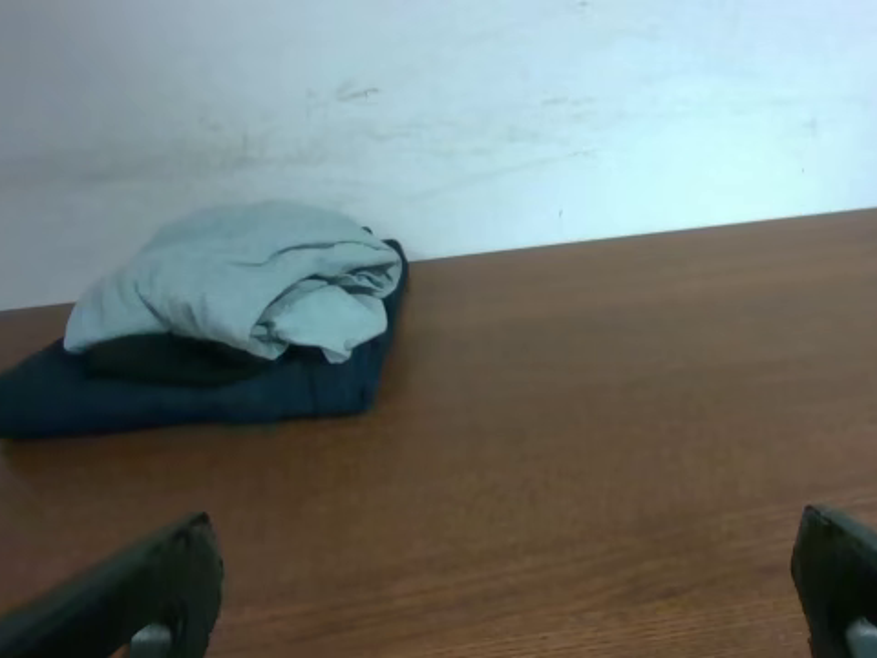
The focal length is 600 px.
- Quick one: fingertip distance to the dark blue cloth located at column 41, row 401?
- 425 mm
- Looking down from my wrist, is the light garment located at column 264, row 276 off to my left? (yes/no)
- yes
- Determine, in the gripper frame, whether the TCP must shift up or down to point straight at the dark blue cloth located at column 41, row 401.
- down
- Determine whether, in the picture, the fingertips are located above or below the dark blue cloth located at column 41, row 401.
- below
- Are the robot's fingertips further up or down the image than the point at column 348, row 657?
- up
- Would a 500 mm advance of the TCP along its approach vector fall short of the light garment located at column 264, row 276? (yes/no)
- no
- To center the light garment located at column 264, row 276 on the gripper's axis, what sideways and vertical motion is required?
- left: 164 mm and down: 69 mm
